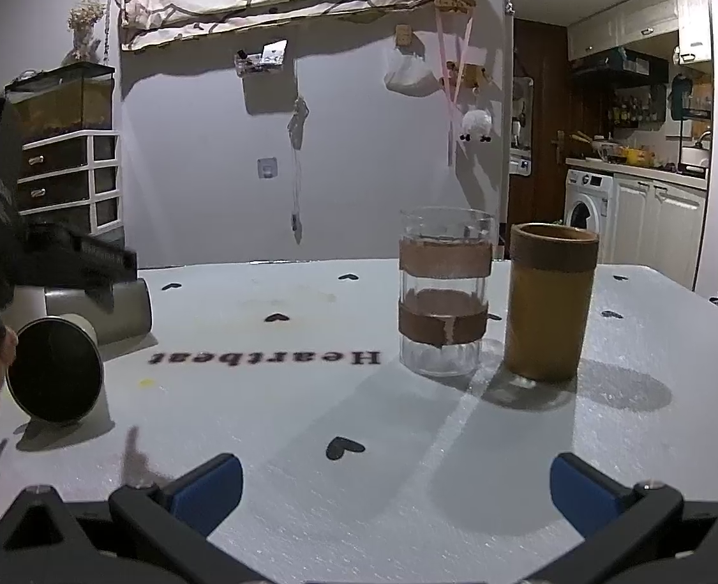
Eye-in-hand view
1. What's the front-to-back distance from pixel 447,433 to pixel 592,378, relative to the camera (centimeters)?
about 6.3 centimetres
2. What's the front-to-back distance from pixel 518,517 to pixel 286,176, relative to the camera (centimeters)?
about 108.3 centimetres
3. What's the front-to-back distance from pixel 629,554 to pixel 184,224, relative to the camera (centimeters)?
about 128.3 centimetres
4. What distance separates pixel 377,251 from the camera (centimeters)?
about 135.8 centimetres
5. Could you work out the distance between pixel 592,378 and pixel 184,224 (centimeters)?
about 124.3 centimetres
